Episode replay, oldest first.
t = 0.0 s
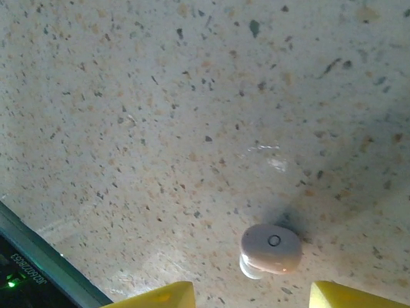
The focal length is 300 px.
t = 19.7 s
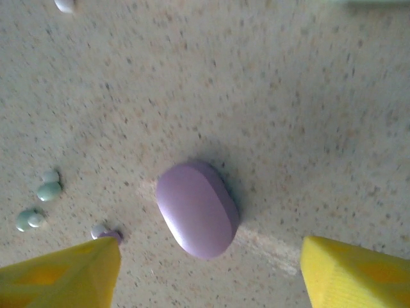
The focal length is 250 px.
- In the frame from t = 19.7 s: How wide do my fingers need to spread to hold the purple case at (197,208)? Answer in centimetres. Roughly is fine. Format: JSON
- {"answer_cm": 4}
